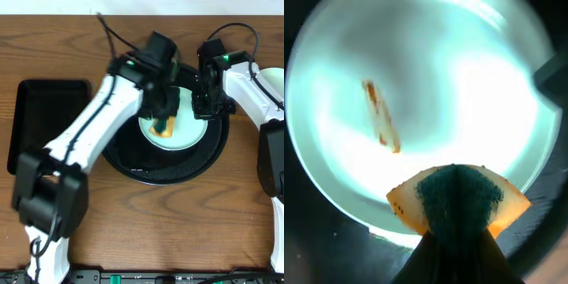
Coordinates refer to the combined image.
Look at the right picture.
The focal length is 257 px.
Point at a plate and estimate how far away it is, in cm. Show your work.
Location: (431, 88)
Edges: (287, 123), (558, 123)
Size in pixels = 558 - 287 = 271 px
Real size ≈ 20.0 cm
Depth = focal length × real size / size in pixels = 257 × 20.0 / 271 = 19.0 cm
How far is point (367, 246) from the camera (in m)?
0.203
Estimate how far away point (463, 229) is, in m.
0.081
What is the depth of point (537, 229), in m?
0.243
